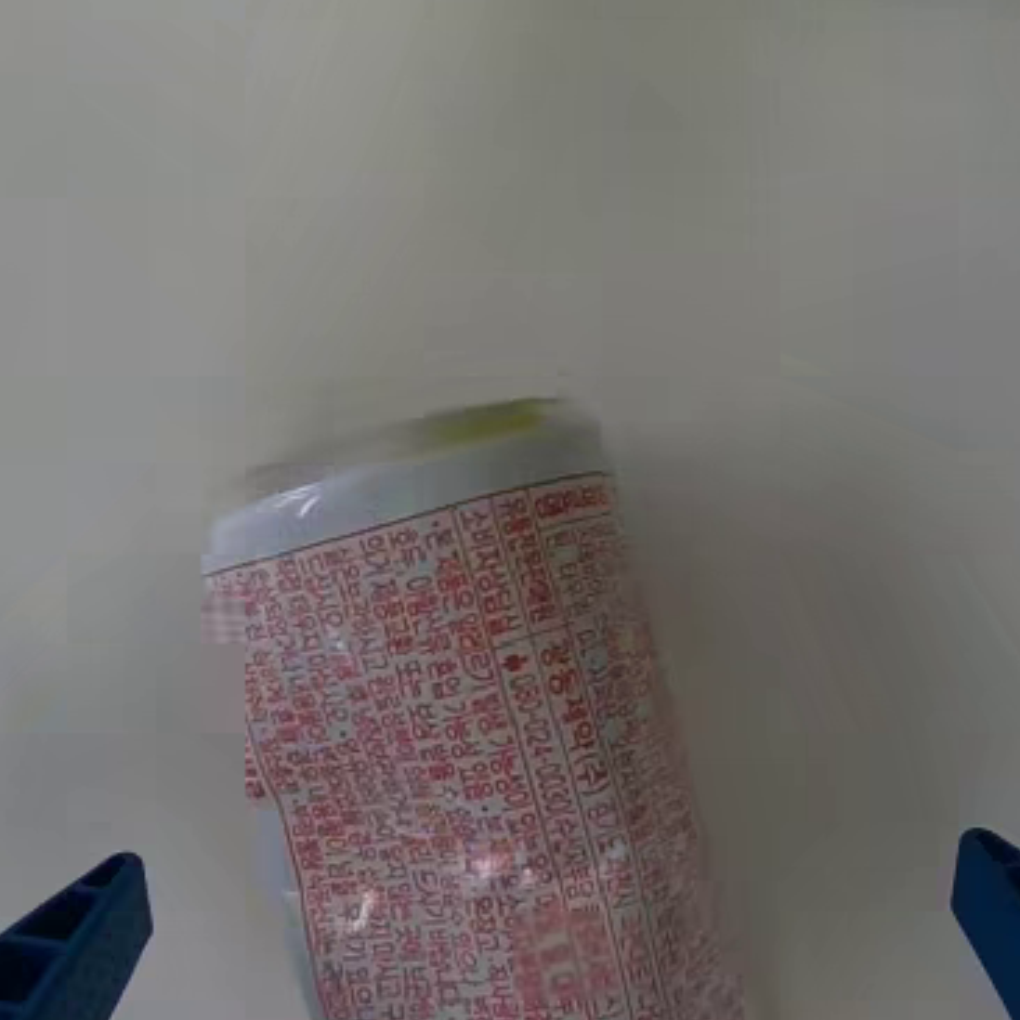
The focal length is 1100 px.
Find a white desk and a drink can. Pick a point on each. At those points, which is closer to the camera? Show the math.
White desk: pixel (140, 85), depth ≈ 16.6 cm
Drink can: pixel (519, 890), depth ≈ 11.5 cm
Comparison: 11.5 < 16.6
Closer to the camera: drink can
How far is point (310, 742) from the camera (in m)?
0.123
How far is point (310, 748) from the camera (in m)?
0.123
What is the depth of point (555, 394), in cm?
16.7
